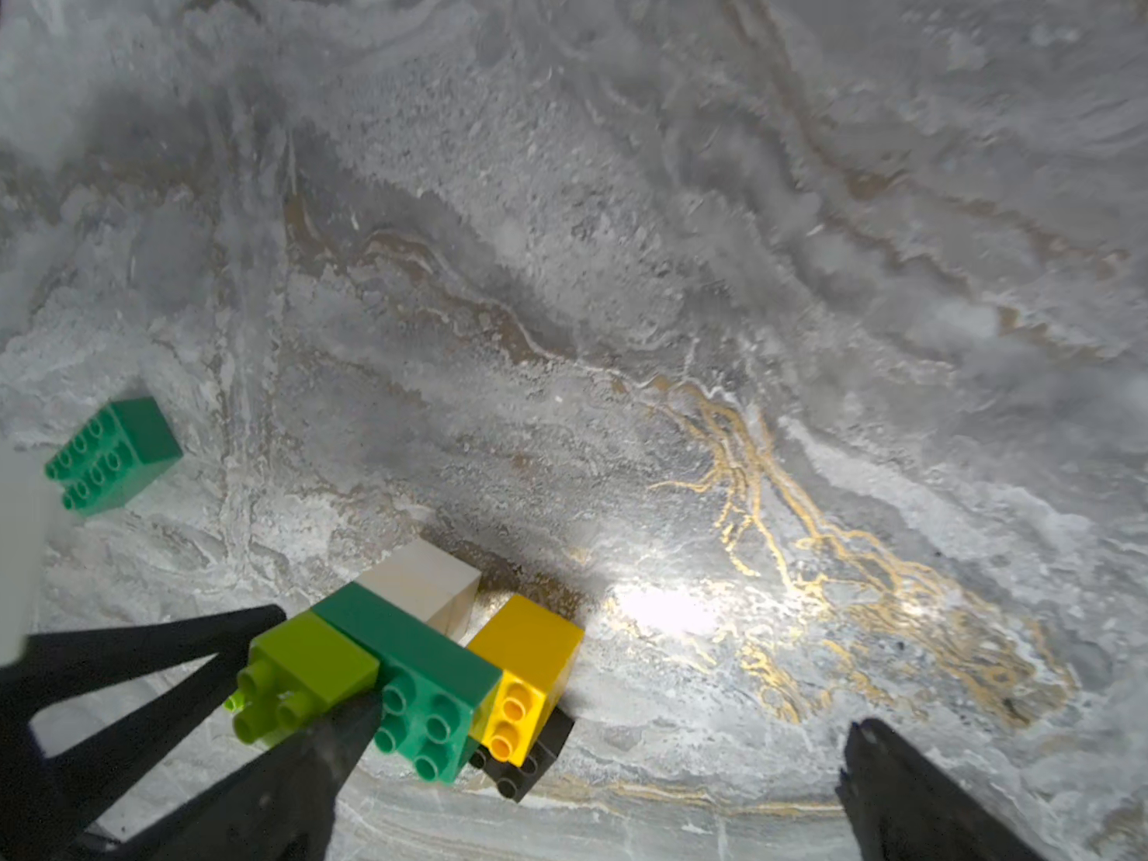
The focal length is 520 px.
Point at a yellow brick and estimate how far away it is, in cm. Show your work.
Location: (527, 638)
Edges: (477, 737), (547, 610)
Span in the image = sqrt((547 - 477)^2 + (737 - 610)^2) = 145 px
Physical span ≈ 4.8 cm
Distance = focal length * physical span / span in the image = 520 * 4.8 / 145 = 17.2 cm
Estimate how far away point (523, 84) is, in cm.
16.8
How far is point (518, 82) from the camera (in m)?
0.168
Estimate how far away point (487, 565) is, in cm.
21.2
